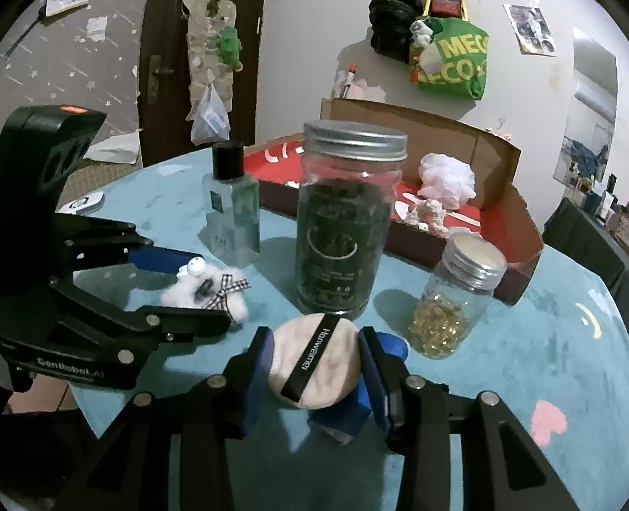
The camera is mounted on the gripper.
- I wonder if the spot at x=518, y=261 is further away from the camera than the spot at x=246, y=105. Write 1 for yes and 0 for no.
= 0
- the depth at the spot at x=173, y=137 in inches? Leave out the unit.
= 41.8
- distance camera the spot at x=397, y=59
Use inches. Leave out the unit.
= 34.2
- Which sits further from the lens, the spot at x=305, y=401 or the spot at x=326, y=299?
= spot at x=326, y=299
